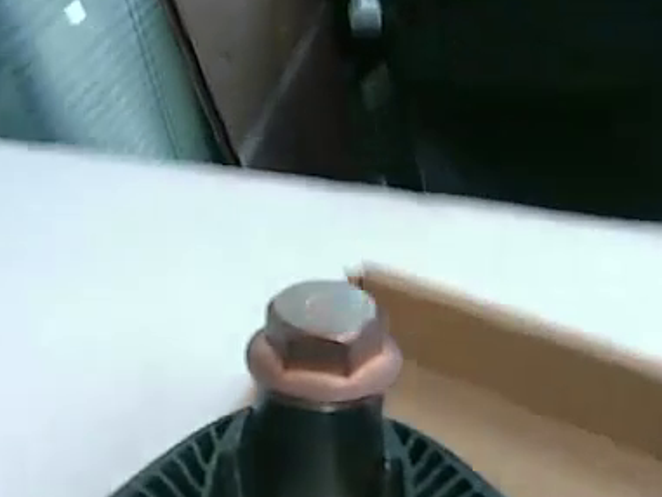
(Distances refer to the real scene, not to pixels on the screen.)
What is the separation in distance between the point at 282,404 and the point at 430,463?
0.078 feet

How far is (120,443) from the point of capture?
30.7 centimetres

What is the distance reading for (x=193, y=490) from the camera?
109 millimetres

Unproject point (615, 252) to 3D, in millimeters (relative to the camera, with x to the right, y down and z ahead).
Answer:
(125, 2, 342)

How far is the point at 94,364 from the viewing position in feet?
1.113

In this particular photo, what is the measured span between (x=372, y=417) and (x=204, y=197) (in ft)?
1.004

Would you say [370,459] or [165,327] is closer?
[370,459]

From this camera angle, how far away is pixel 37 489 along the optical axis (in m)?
0.296

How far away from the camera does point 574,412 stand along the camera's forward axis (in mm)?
267

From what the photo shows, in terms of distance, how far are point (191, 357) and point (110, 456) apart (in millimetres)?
53

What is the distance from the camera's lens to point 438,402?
28.9 centimetres

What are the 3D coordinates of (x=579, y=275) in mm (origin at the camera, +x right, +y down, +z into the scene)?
(107, 12, 335)

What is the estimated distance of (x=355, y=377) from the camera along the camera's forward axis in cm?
11.4

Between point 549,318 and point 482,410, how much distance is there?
2.31 inches

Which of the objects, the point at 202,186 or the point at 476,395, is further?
the point at 202,186

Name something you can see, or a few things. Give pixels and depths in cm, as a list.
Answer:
- black cylindrical sleeve [308, 496]: 11.8 cm
- copper-coloured hex-head bolt [320, 343]: 11.2 cm

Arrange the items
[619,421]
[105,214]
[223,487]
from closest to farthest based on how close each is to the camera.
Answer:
[223,487]
[619,421]
[105,214]

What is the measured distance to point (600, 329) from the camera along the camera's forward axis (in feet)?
1.023
